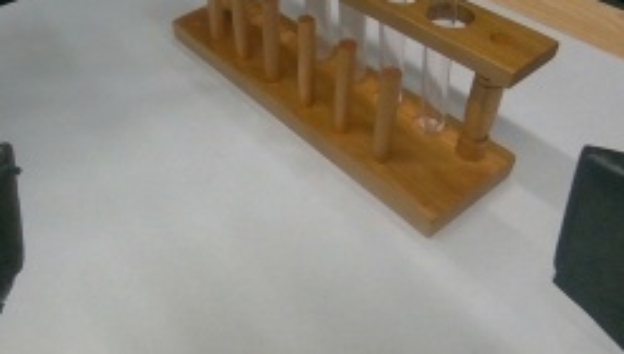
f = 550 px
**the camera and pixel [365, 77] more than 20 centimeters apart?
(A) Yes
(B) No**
(A)

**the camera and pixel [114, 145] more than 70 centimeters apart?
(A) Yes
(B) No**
(B)

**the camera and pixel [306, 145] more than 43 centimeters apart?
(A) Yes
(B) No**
(B)

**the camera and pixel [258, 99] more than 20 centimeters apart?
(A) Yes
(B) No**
(A)

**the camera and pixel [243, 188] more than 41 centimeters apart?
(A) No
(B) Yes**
(A)

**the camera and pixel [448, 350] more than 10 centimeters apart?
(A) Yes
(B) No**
(A)

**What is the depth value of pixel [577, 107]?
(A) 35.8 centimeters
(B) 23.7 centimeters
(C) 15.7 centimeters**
(A)

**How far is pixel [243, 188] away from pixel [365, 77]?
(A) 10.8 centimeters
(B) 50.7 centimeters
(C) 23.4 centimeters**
(A)

